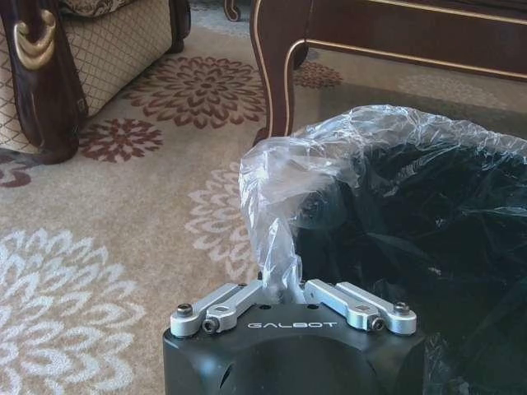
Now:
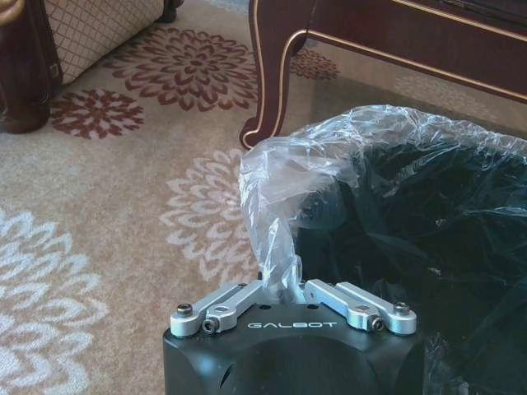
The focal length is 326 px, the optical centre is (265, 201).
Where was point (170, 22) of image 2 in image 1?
[179, 52]
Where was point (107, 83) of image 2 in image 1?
[127, 112]
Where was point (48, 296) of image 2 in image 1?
[91, 303]
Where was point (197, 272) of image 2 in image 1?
[224, 272]
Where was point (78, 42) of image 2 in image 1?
[99, 78]
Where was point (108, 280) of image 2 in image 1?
[143, 285]
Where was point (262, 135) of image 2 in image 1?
hidden
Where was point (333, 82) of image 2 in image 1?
[337, 89]
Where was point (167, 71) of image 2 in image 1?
[180, 95]
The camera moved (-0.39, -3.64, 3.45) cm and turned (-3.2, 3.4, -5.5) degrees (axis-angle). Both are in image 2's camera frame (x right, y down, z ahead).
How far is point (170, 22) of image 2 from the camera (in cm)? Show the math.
In image 1: (179, 52)
Lens distortion: small
Without the rotation = (179, 52) rotated by (3.2, -3.4, 5.5) degrees = (172, 18)
Parallax in y = 18 - 22 = -4 px, too small to triangulate
Depth by eye ≈ 129.1 cm
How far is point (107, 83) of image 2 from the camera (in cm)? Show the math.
In image 1: (127, 112)
Lens distortion: small
Without the rotation = (127, 112) rotated by (3.2, -3.4, 5.5) degrees = (111, 75)
Parallax in y = 75 - 83 = -8 px, too small to triangulate
Depth by eye ≈ 91.3 cm
